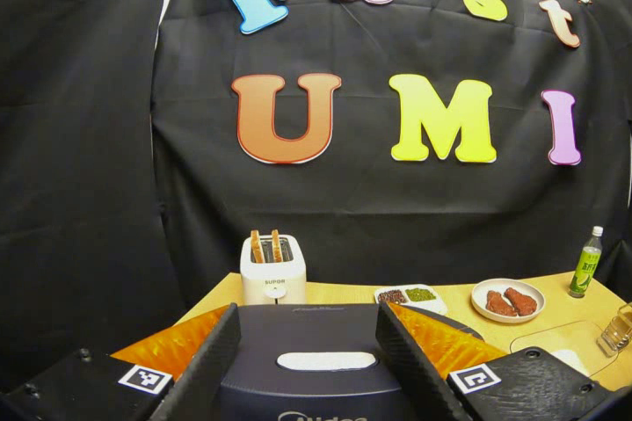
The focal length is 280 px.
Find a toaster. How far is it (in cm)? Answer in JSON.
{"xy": [273, 279], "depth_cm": 44.9}
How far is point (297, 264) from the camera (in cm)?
48.9
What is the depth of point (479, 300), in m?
0.549
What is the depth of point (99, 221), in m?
0.577
